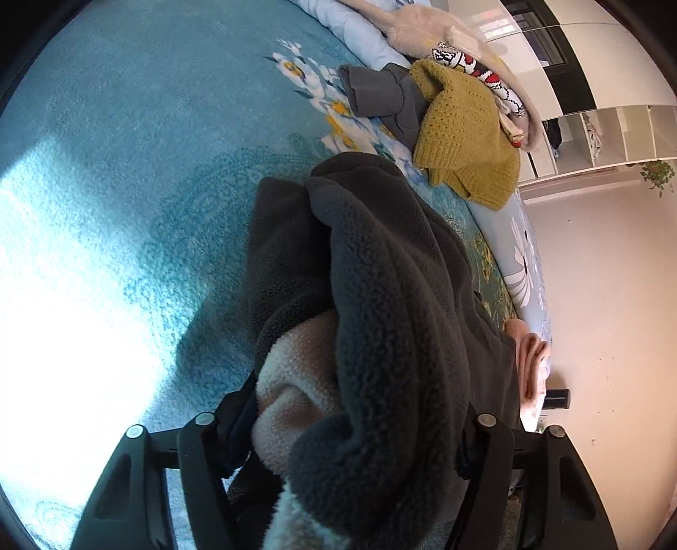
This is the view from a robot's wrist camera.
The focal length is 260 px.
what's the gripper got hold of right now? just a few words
a dark grey fleecy garment

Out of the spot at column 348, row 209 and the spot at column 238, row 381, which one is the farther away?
spot at column 238, row 381

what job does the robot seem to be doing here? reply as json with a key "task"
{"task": "handling laundry, probably folding or sorting clothes"}

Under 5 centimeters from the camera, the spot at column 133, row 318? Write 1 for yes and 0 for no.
0

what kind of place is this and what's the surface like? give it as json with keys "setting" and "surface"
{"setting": "bedroom", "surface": "bed with a blue floral cover"}

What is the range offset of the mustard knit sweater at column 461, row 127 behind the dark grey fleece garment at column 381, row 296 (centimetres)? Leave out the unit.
17.4

